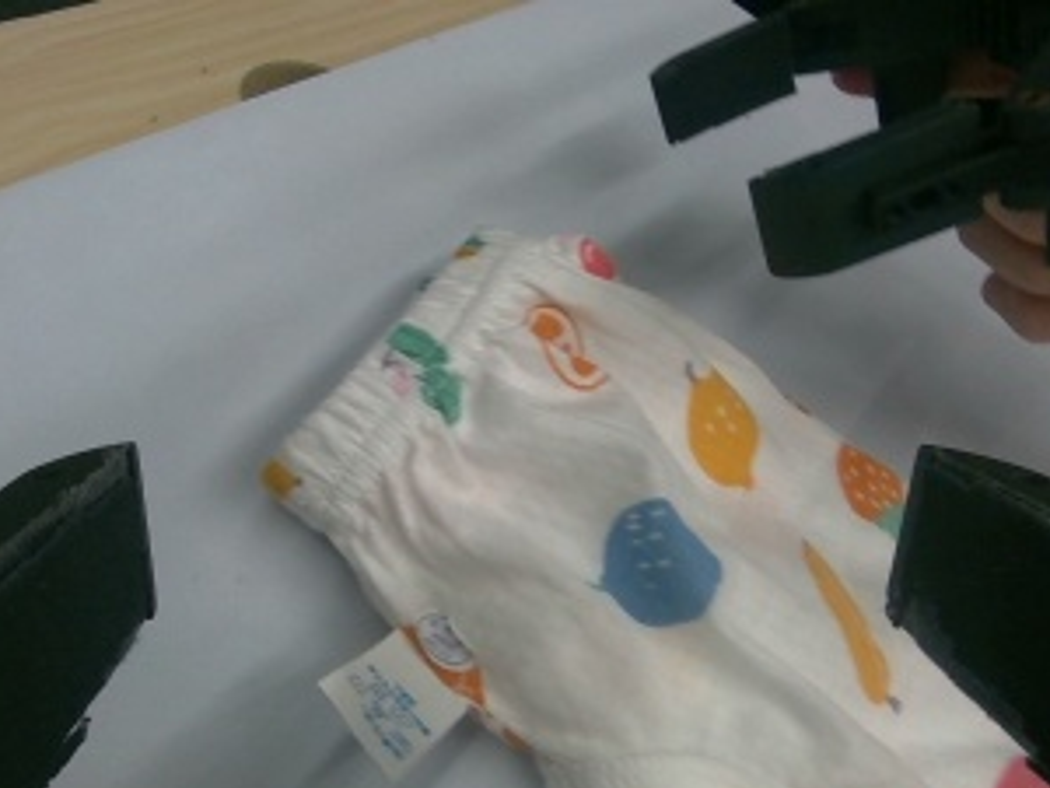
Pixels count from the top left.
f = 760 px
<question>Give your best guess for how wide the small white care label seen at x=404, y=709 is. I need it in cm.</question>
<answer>2.1</answer>
